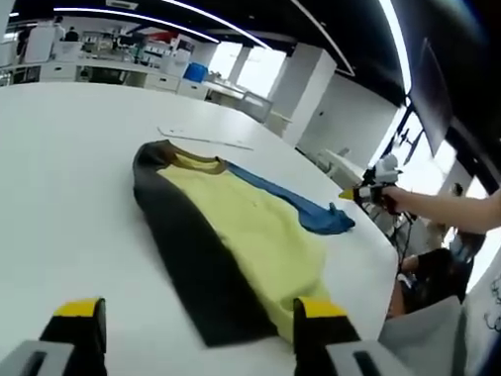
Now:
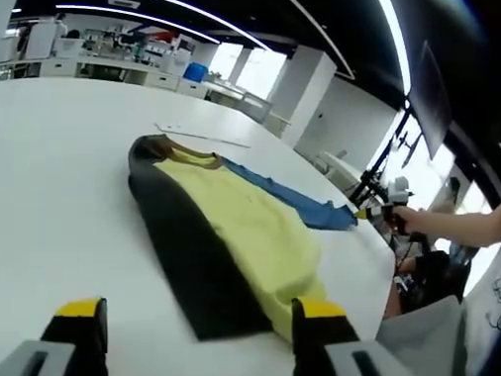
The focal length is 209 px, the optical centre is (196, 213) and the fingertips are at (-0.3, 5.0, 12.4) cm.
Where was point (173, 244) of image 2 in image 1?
[180, 253]
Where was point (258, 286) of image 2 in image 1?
[264, 293]
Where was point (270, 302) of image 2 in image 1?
[275, 308]
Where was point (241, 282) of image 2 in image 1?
[246, 289]
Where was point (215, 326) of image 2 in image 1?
[222, 332]
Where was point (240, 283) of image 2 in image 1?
[245, 290]
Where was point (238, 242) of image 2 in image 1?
[243, 250]
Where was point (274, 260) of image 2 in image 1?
[279, 267]
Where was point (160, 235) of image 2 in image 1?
[166, 244]
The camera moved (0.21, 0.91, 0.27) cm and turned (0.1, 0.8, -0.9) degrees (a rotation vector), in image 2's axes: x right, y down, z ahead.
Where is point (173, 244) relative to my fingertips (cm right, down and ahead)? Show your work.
Match in image 1: (180, 253)
Lens distortion: small
With the camera's turn undone = (180, 253) rotated by (-0.1, -0.8, 0.9) degrees = (176, 253)
Parallax in y = 253 - 244 = 9 px, too small to triangulate
Depth by eye ~ 19.9 cm
Right of the camera = (x - centre x) * depth / focal length = (173 - 196) * 19.9 / 209 = -2.2 cm
Down from the camera = (y - centre y) * depth / focal length = (244 - 213) * 19.9 / 209 = 3.0 cm
Offset = (right, down, depth) - fingertips = (-2.2, 3.0, 19.9) - (-0.3, 5.0, 12.4) = (-1.9, -2.0, 7.5) cm
Is that point where the fingertips would close? no
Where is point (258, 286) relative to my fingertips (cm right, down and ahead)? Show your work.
Match in image 1: (264, 293)
Lens distortion: small
With the camera's turn undone = (264, 293) rotated by (-0.1, -0.8, 0.9) degrees = (260, 294)
Parallax in y = 294 - 286 = 8 px, too small to triangulate
Depth by eye ~ 16.9 cm
Right of the camera ~ 5.4 cm
Down from the camera ~ 6.3 cm
Offset = (right, down, depth) - fingertips = (5.4, 6.3, 16.9) - (-0.3, 5.0, 12.4) = (5.7, 1.3, 4.5) cm
Is that point where the fingertips would close? no
